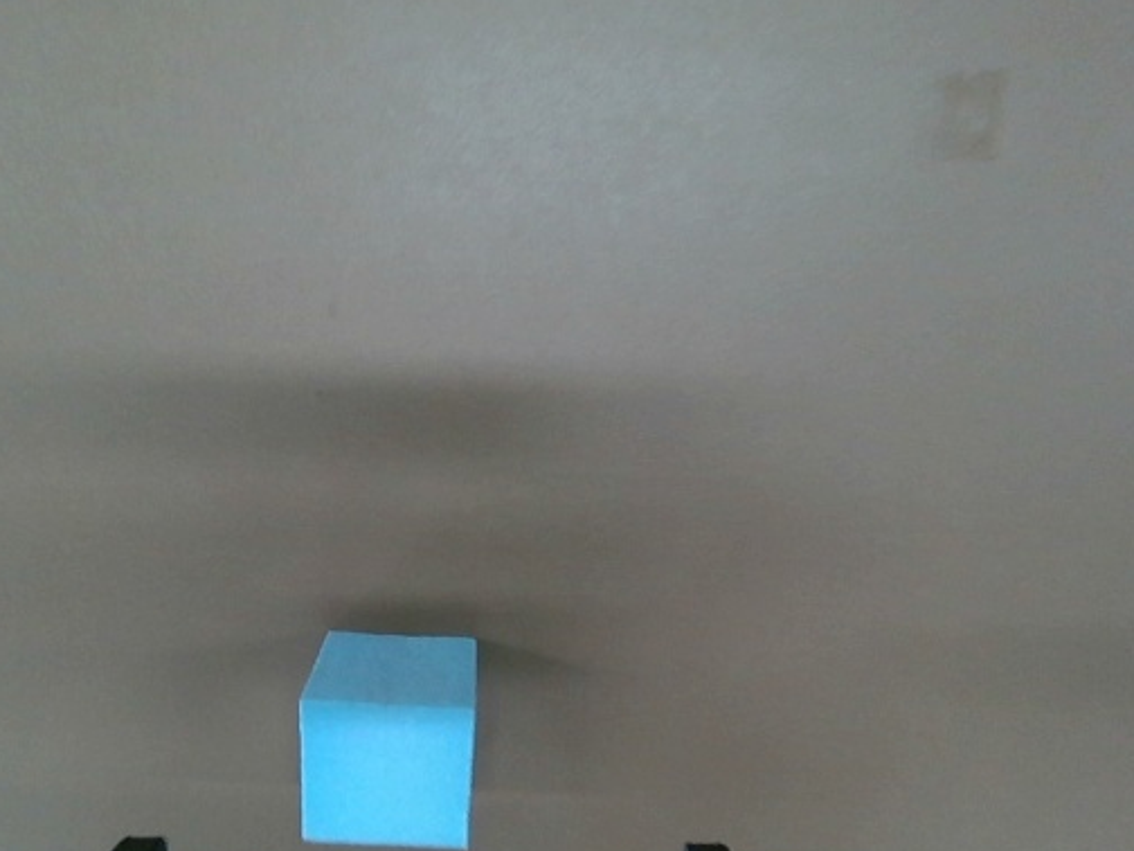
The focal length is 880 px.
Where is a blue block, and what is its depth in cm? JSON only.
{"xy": [392, 741], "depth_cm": 29.9}
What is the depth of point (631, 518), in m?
0.339
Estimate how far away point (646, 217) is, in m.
0.302
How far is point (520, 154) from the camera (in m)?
0.296
